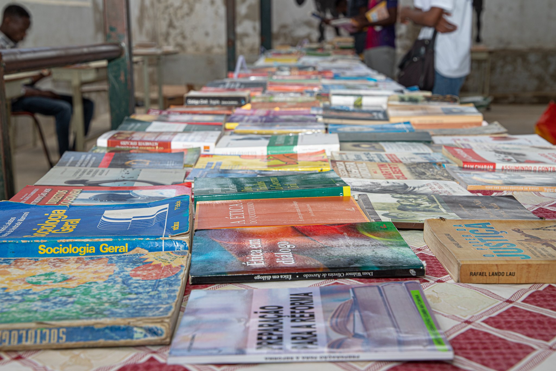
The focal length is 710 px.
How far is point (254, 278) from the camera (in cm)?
76.3
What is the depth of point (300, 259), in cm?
77.8
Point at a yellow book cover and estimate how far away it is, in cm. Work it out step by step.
Location: (265, 162)
Endpoints: (197, 162), (328, 162)
Size in the image = 328 - 197 = 131 px
Real size: about 20.9 cm
Depth = focal length * real size / size in the image = 710 * 20.9 / 131 = 113.3 cm
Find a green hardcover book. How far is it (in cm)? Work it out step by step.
Location: (270, 187)
Endpoints: (194, 190), (348, 184)
Size in the image = sqrt((348 - 194)^2 + (190 - 184)^2) = 154 px
Real size: about 20.7 cm
Depth = focal length * real size / size in the image = 710 * 20.7 / 154 = 95.4 cm
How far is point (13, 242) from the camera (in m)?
0.791
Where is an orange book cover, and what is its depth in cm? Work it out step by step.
Location: (277, 213)
Endpoints: (195, 214), (362, 211)
Size in the image = sqrt((362 - 195)^2 + (214 - 211)^2) = 167 px
Real size: about 21.0 cm
Depth = focal length * real size / size in the image = 710 * 21.0 / 167 = 89.3 cm
